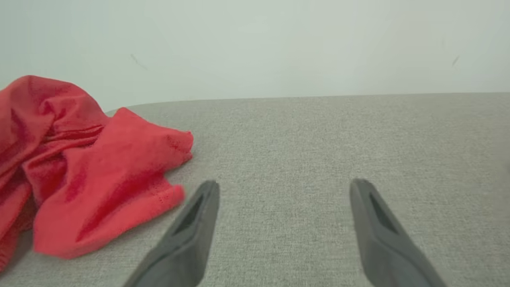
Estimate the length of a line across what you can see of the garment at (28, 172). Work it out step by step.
Real size ≈ 12.2 cm
Endpoints: (8, 85), (48, 254)
Size in pixels = √((48 − 8)² + (254 − 85)²) = 174 px
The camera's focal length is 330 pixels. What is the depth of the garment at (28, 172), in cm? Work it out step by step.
Distance from the camera = focal length × real size / size in pixels = 330 × 12.2 / 174 = 23.1 cm
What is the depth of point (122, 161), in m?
0.254
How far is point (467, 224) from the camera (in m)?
0.230
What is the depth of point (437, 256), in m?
0.213
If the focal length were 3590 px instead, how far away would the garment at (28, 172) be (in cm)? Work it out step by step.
Distance from the camera = focal length × real size / size in pixels = 3590 × 12.2 / 174 = 251.7 cm
